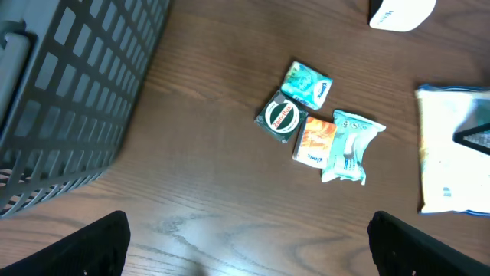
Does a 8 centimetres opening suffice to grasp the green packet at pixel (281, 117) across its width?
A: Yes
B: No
A
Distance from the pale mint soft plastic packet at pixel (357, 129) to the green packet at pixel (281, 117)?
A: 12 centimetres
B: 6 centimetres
A
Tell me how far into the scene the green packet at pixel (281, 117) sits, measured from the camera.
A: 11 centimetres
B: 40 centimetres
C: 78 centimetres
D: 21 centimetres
B
